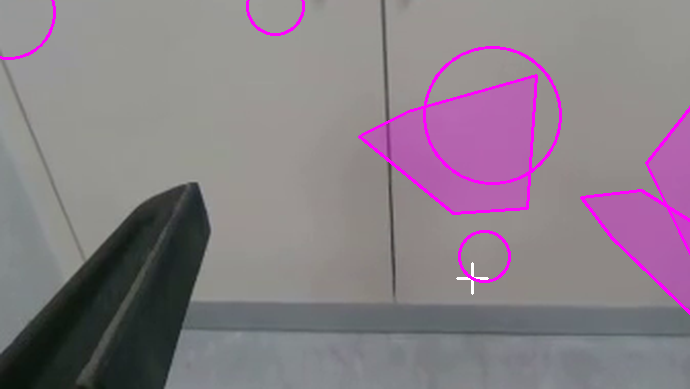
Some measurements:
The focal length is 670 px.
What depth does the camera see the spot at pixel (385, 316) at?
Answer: The z-distance from the camera to the spot at pixel (385, 316) is 100 centimetres.
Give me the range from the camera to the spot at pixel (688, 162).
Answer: Along the camera's viewing axis, the spot at pixel (688, 162) is 74 centimetres out.
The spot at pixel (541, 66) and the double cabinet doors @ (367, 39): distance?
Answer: The 3D distance between the spot at pixel (541, 66) and the double cabinet doors @ (367, 39) comes to 18 centimetres.
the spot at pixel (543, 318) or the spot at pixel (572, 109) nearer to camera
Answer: Between the spot at pixel (543, 318) and the spot at pixel (572, 109), the one more in the foreground is the spot at pixel (572, 109).
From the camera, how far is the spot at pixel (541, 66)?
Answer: The distance from the camera to the spot at pixel (541, 66) comes out to 69 centimetres.
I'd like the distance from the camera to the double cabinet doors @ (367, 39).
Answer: The double cabinet doors @ (367, 39) are at a depth of 70 centimetres.
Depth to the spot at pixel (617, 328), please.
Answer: From the viewpoint of this photo, the spot at pixel (617, 328) is 97 centimetres away.
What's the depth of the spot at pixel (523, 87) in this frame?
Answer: The spot at pixel (523, 87) has a depth from the camera of 71 centimetres.
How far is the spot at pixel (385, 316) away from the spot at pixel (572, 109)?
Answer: The distance separating the spot at pixel (385, 316) and the spot at pixel (572, 109) is roughly 44 centimetres.
